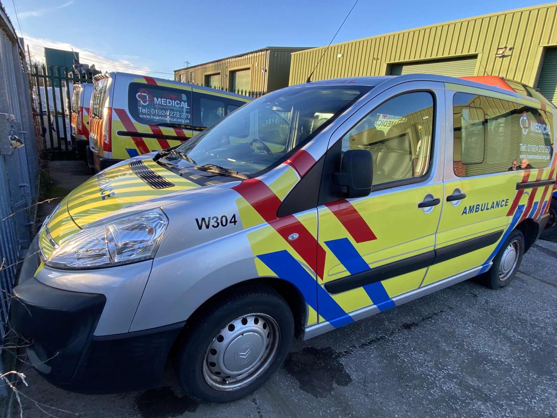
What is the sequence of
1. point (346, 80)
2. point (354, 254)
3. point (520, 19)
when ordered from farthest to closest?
point (520, 19) → point (346, 80) → point (354, 254)

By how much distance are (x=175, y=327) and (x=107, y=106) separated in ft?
15.6

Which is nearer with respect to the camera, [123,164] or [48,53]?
[123,164]

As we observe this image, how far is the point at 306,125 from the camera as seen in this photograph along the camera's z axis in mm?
2145

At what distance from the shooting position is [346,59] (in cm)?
1484

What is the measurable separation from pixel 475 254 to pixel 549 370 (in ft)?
3.22

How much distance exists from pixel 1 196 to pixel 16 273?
30.5 inches

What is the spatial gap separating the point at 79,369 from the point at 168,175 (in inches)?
46.5

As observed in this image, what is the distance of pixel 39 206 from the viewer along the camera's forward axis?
5.23 metres

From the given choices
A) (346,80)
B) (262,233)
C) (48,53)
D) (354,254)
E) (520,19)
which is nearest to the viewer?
(262,233)

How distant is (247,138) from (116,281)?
146 cm

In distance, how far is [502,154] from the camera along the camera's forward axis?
9.56ft

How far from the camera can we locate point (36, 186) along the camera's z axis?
5875 mm

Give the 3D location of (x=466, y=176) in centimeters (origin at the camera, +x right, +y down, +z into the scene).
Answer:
(149, -25, 256)

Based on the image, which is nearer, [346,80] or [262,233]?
[262,233]

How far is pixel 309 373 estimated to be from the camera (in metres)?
2.21

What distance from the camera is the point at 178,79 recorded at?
33.4 metres

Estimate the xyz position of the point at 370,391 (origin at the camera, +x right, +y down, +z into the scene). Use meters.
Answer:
(0.59, 1.18, 2.10)

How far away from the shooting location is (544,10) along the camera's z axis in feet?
28.4

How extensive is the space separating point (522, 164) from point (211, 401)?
11.1 feet

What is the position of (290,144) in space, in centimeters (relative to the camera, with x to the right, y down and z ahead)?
(8, -41, 205)

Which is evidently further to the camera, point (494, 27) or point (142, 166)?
point (494, 27)

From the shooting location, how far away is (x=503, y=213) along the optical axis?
9.97 feet
